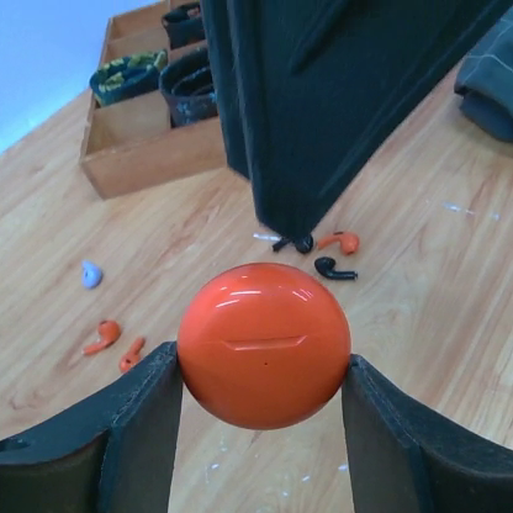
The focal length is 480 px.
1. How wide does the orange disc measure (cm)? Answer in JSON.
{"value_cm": 4.7}
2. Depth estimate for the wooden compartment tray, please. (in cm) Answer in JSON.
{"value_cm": 44.0}
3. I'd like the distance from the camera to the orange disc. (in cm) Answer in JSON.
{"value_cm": 12.7}
